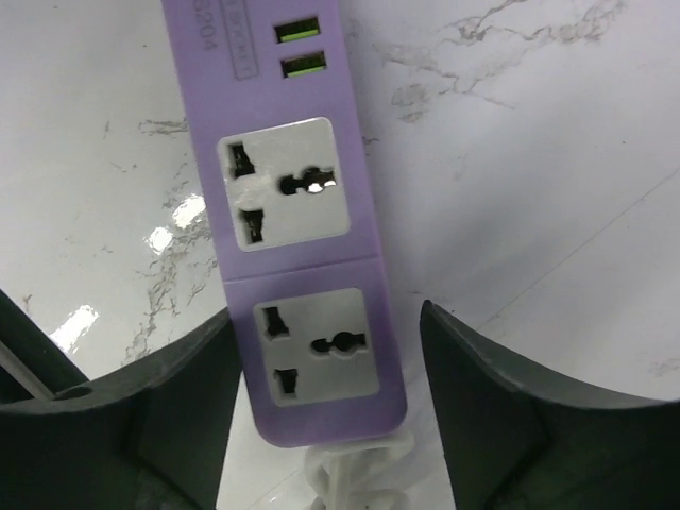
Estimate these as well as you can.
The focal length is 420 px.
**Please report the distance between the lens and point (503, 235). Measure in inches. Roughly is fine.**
Seen from the camera, point (503, 235) lies at a depth of 6 in.

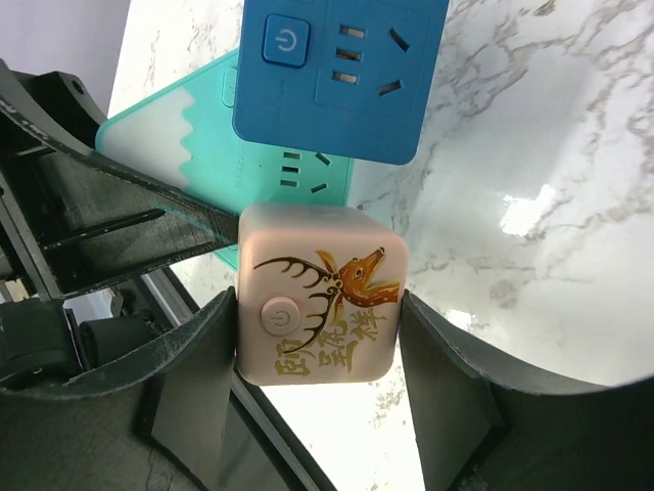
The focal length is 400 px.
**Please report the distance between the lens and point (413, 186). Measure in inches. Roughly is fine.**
Seen from the camera, point (413, 186) lies at a depth of 8 in.

